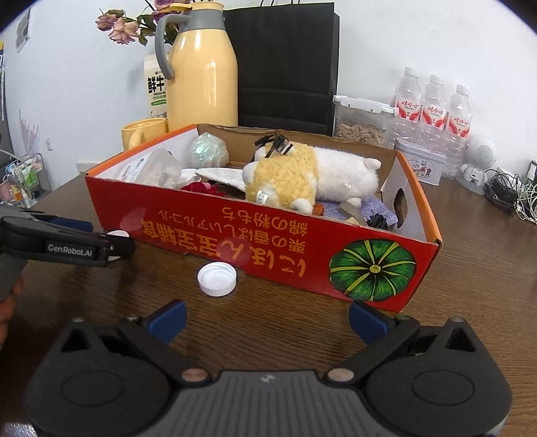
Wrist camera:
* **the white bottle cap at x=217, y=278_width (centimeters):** 3
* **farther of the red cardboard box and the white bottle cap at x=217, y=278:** white bottle cap
